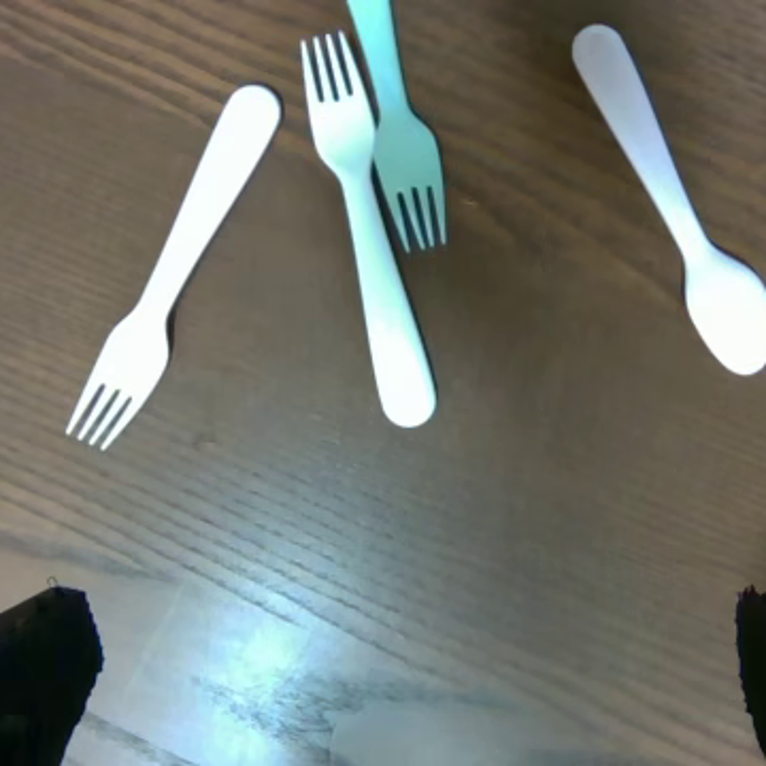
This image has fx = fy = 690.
**What forward advance puts the fingertips level with the white fork seen at (128, 371)?**
186 millimetres

**Left or right: where is the white spoon relative to the jaws?**
Right

**How far sideways must you move the gripper to be aligned with the white fork seen at (128, 371)?**
115 millimetres to the left

